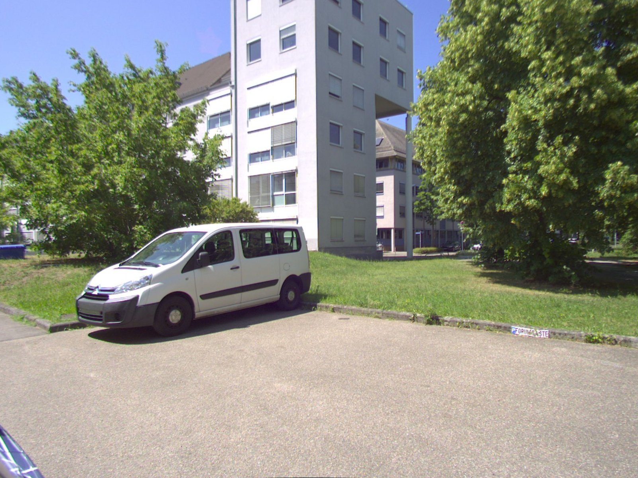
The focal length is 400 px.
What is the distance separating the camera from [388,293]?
26.7 feet

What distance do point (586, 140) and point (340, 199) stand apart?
1743 centimetres

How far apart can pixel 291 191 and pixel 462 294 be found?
821 inches

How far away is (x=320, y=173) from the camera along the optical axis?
2503 centimetres

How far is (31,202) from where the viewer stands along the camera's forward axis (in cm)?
1379

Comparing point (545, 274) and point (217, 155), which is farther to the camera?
point (217, 155)

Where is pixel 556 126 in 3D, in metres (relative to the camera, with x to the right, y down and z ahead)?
(5.91, -2.72, 10.01)

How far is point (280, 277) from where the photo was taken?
855cm

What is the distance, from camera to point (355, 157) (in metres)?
27.9

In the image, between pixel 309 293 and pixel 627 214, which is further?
pixel 627 214

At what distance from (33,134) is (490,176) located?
17.5 metres

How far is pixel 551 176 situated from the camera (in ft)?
31.7

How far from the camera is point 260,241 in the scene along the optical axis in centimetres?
829

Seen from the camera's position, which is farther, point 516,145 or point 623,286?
point 516,145

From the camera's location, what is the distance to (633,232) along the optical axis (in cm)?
2802

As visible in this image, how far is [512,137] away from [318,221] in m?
15.1

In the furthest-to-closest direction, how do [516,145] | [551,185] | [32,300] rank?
[516,145], [551,185], [32,300]

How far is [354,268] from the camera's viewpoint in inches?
641

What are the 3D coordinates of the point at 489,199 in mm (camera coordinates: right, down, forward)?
(4744, -1076, 11154)

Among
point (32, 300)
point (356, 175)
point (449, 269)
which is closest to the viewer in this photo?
point (32, 300)

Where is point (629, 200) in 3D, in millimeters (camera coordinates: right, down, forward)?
(7575, -900, 9816)

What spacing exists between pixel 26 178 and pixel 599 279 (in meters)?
19.9

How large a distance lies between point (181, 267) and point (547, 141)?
28.7 feet
